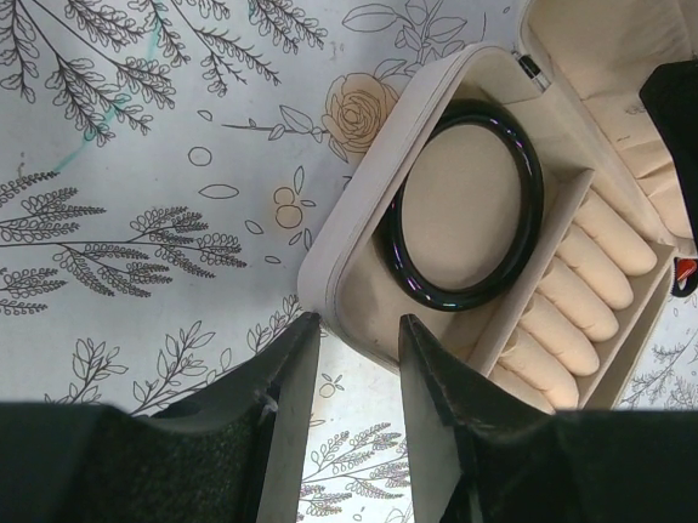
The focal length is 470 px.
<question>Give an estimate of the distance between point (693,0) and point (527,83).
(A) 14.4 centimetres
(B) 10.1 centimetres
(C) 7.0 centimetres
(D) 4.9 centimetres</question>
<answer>D</answer>
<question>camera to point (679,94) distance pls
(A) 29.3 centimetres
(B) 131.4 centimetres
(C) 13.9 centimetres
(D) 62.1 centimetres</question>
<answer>C</answer>
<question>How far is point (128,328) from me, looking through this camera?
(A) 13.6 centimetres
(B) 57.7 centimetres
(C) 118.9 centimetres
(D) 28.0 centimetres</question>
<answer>A</answer>
